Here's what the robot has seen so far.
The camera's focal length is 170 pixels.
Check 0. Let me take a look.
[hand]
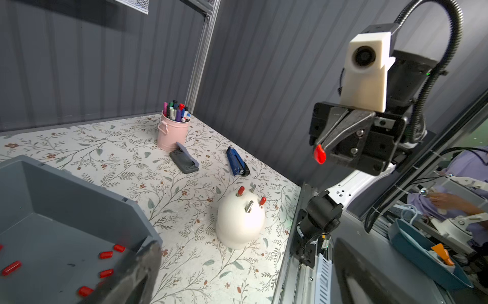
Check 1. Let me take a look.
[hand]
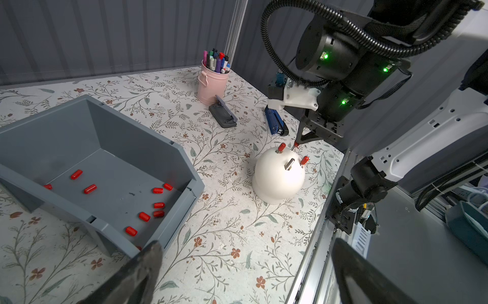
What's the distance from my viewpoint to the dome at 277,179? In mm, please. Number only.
366

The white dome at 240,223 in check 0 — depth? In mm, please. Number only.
374

